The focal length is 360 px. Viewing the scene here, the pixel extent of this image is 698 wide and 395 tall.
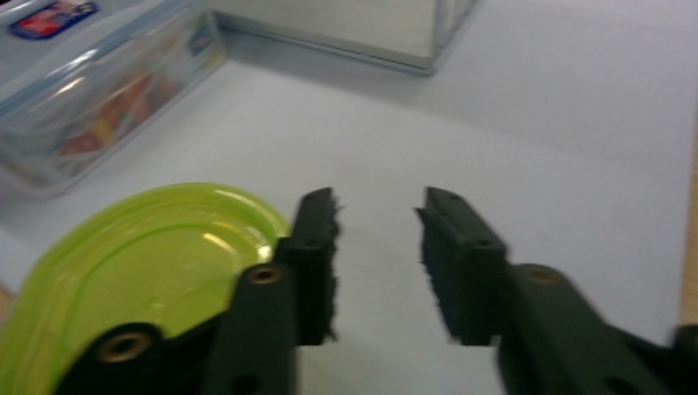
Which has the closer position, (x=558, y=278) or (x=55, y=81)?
(x=558, y=278)

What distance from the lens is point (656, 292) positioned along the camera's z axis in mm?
170

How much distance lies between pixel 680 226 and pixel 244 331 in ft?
0.768

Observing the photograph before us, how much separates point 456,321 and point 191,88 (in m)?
0.295

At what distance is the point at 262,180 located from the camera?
0.770 ft

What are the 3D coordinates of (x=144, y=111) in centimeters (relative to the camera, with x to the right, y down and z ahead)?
(-15.4, -6.6, 26.8)

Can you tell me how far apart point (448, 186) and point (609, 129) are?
117 mm

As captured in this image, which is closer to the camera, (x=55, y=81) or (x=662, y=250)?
(x=662, y=250)

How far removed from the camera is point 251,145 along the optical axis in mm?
255

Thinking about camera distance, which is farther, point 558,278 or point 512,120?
point 512,120

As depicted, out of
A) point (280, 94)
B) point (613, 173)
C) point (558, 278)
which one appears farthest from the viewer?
point (280, 94)

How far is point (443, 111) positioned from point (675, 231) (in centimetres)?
14.8

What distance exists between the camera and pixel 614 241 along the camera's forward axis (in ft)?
0.612

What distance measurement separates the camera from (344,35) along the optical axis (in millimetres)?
298

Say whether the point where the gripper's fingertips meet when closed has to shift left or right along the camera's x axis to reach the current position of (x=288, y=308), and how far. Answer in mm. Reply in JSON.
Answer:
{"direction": "left", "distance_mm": 19}

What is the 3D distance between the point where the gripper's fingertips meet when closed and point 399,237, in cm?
9.1

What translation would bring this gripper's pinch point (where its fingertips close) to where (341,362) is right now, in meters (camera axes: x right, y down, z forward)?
(-0.012, 0.069, 0.054)

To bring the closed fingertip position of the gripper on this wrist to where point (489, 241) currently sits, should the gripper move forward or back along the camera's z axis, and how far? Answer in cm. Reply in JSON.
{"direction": "back", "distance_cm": 3.6}

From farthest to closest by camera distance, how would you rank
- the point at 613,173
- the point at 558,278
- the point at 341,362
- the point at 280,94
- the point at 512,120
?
the point at 280,94, the point at 512,120, the point at 613,173, the point at 341,362, the point at 558,278

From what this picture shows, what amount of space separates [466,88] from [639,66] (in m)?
0.128

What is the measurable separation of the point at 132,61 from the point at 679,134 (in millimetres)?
362

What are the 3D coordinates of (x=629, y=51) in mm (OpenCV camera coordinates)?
(218, -113, 273)

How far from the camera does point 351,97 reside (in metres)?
0.273

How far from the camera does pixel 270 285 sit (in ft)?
0.222

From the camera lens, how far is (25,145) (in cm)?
21.3

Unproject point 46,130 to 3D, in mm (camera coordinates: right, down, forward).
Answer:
(-185, -42, 218)

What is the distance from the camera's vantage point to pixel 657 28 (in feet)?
0.937
